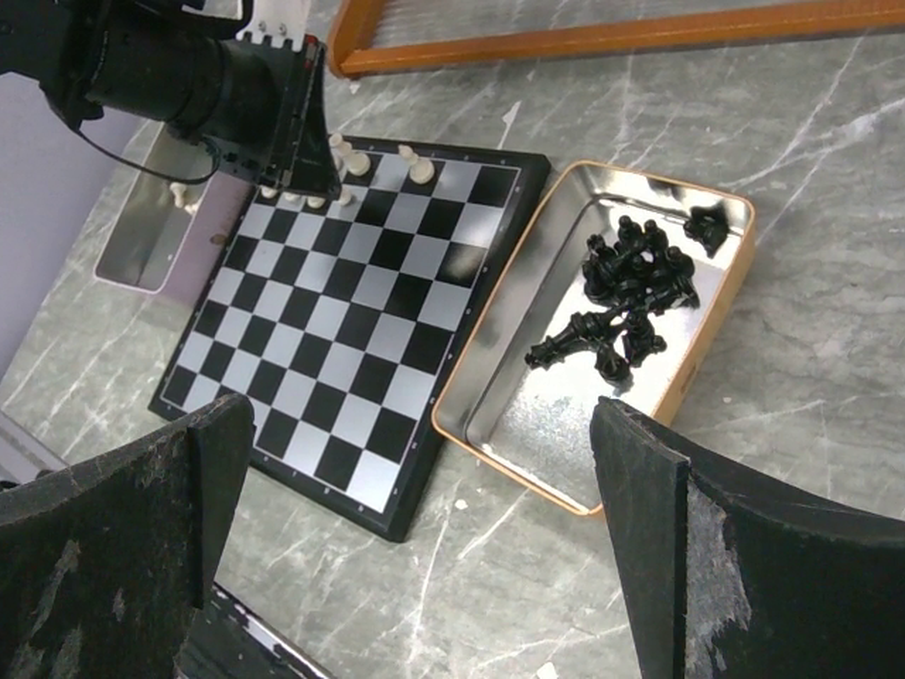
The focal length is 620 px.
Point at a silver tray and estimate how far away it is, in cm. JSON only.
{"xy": [509, 409], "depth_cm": 40.0}
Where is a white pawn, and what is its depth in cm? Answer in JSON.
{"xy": [422, 170], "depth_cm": 46.9}
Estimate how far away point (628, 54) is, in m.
0.448
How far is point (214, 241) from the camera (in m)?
0.560
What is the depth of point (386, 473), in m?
0.406
